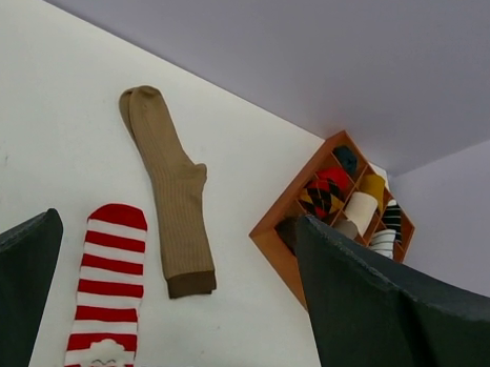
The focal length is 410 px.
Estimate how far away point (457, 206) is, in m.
0.848
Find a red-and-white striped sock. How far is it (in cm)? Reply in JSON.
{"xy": [102, 342], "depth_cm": 45.6}
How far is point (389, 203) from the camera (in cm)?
84.0
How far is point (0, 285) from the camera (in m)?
0.104
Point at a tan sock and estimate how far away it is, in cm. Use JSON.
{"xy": [177, 179], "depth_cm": 60.6}
